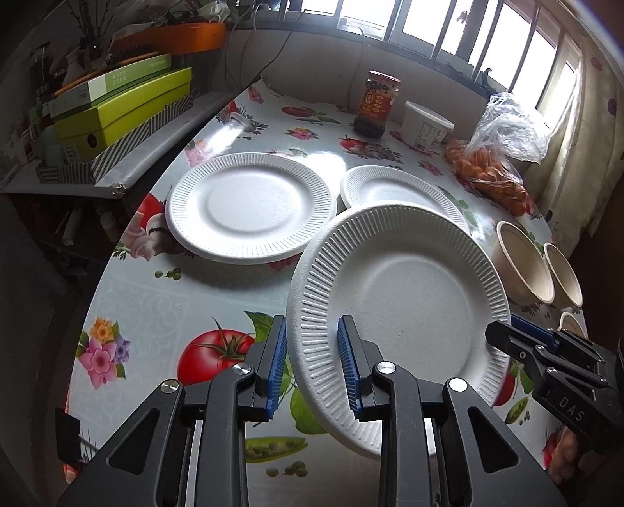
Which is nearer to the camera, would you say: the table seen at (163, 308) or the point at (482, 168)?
That would be the table seen at (163, 308).
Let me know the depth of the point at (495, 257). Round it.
About 24 cm from the camera.
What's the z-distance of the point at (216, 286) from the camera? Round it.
Estimated at 18 cm.
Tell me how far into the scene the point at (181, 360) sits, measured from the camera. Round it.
About 14 cm.
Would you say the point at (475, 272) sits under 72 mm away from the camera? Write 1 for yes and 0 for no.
0
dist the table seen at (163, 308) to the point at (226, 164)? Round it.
~19 cm
